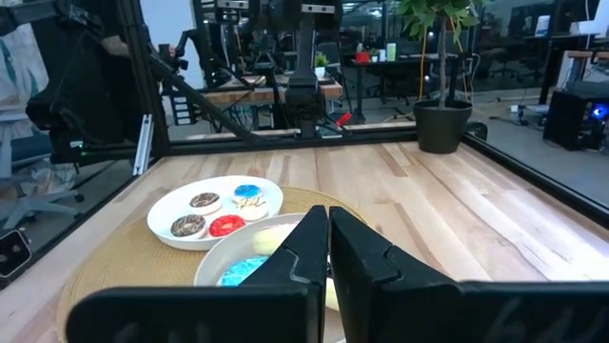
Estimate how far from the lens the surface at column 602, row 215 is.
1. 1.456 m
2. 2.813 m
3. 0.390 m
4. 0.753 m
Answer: 3
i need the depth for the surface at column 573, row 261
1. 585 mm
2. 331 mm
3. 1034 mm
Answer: 2
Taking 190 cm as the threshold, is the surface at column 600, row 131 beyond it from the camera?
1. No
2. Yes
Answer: 2
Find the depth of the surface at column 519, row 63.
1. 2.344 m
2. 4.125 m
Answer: 2
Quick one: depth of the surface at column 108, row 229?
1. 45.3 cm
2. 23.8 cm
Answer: 1
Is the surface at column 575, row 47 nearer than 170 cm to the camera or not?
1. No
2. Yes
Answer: 1
